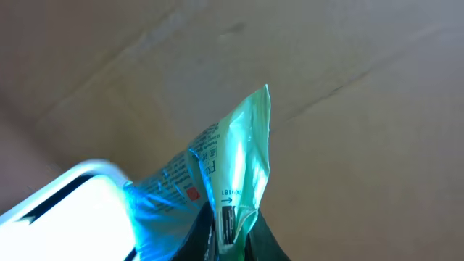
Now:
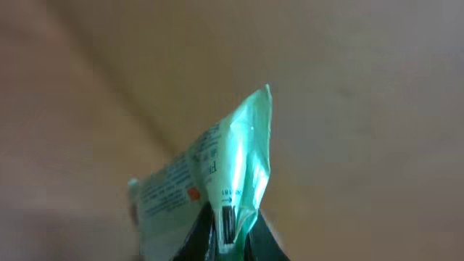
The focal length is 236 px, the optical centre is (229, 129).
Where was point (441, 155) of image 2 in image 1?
[328, 103]
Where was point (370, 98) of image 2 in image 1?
[256, 33]
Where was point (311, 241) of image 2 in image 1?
hidden
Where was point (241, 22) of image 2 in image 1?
out of view
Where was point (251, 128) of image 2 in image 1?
moved
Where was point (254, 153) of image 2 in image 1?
moved
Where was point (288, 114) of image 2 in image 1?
[162, 55]
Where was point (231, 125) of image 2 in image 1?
moved
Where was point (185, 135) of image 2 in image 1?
[20, 90]
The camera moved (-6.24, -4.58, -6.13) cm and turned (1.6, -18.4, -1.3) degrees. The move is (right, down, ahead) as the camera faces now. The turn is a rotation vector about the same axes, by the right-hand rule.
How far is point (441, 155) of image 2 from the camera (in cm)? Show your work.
Same point in image 1: (328, 103)
Lens distortion: small
Corrected for the turn = (328, 103) rotated by (-1.6, 18.4, 1.3) degrees = (435, 108)
Shift in y = 108 - 155 = -47 px
Pixels from centre = 108 - 129 = -21 px
Depth = (focal length * move down - pixels from centre * move ahead) / shift = (236 * (-4.58) - (-21) * (-6.13)) / (-47) = (-1080.88 - 128.73) / (-47) = -1209.61 / (-47) = 25.7 cm
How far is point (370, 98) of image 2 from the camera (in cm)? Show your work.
Same point in image 1: (256, 33)
Lens distortion: small
Corrected for the turn = (256, 33) rotated by (-1.6, 18.4, 1.3) degrees = (340, 33)
Shift in y = 33 - 98 = -65 px
Pixels from centre = 33 - 129 = -96 px
Depth = (focal length * move down - pixels from centre * move ahead) / shift = (236 * (-4.58) - (-96) * (-6.13)) / (-65) = (-1080.88 - 588.48) / (-65) = -1669.36 / (-65) = 25.7 cm
